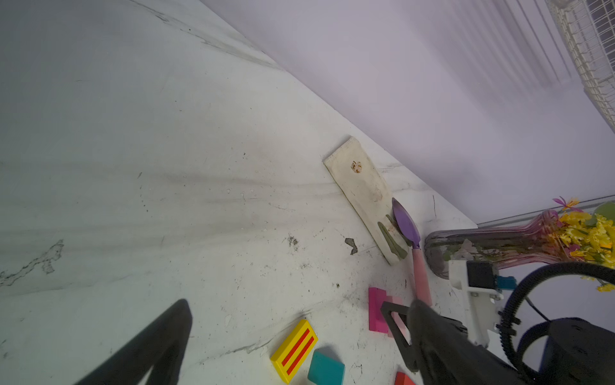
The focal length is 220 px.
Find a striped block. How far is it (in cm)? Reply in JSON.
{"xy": [293, 350], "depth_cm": 25.6}
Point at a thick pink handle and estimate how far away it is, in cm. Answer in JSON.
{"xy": [421, 286], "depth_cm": 42.5}
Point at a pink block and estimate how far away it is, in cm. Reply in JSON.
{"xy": [376, 294], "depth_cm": 36.0}
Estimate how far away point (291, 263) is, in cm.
30.7
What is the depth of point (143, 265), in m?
0.217
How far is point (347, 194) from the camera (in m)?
0.413
